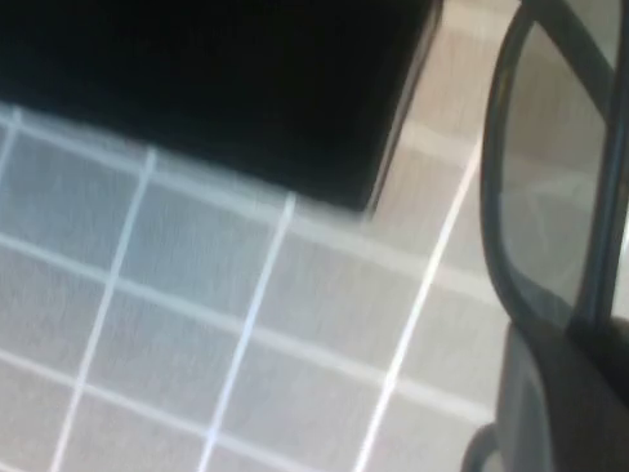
Seen from the camera, which is farther off, the case seen at (168,27) or the spot at pixel (177,396)? Answer in a sentence. The more distant is the spot at pixel (177,396).
How far from the camera would you say the spot at pixel (193,72) is? Tell me briefly. Somewhere near 21.7 centimeters.
What's the depth to the spot at pixel (30,169)? Answer in a sentence. The depth is 25.8 centimeters.
